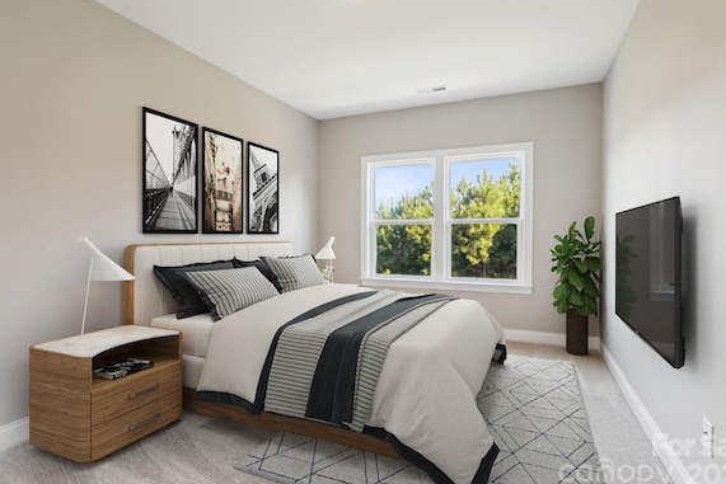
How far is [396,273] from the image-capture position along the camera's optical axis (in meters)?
5.19

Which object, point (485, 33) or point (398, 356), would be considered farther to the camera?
point (485, 33)

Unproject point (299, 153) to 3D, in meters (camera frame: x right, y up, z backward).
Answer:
(-0.79, 1.11, -5.05)

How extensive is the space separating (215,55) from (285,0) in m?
1.12

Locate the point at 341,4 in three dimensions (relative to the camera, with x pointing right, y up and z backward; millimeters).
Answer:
(-143, 1594, -2705)

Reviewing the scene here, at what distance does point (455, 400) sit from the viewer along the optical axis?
1931mm

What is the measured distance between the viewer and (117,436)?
218cm

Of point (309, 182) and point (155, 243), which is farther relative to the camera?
point (309, 182)

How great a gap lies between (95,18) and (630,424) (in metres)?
4.32

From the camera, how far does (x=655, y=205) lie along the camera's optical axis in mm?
2008

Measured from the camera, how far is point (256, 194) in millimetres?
4288

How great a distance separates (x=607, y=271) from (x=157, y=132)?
399 centimetres

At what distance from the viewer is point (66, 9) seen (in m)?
2.58

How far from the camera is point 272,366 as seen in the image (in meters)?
2.33

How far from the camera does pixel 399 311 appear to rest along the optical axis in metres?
2.79

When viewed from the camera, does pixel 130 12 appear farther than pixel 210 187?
No

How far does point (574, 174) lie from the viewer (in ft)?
13.8

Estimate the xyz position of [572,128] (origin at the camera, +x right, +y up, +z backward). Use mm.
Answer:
(2212, 1193, -4187)

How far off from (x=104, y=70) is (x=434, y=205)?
3.43 m

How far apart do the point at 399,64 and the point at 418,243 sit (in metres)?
2.17

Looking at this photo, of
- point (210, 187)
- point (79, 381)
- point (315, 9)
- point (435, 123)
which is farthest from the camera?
point (435, 123)

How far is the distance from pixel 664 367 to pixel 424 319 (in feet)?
4.39

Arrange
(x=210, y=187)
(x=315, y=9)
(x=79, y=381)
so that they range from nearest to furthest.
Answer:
(x=79, y=381) < (x=315, y=9) < (x=210, y=187)
